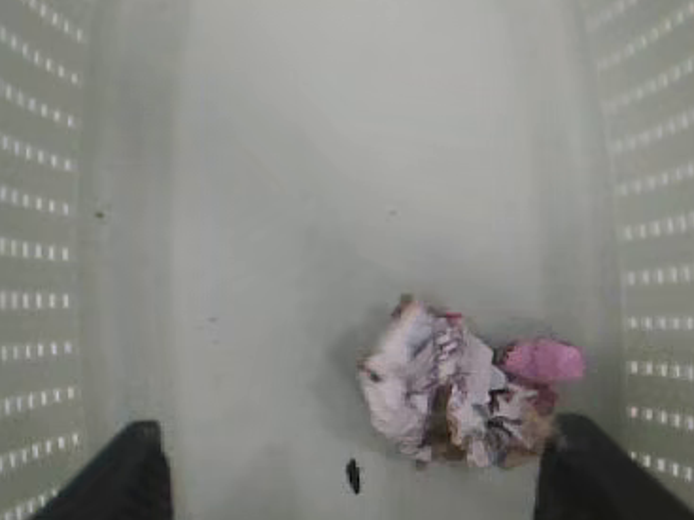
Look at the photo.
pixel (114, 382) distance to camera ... 224mm.
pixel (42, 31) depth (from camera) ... 200mm.
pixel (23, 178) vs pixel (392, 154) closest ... Pixel (23, 178).
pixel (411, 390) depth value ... 210mm.
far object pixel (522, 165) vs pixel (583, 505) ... Pixel (522, 165).
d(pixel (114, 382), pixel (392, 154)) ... 88mm.
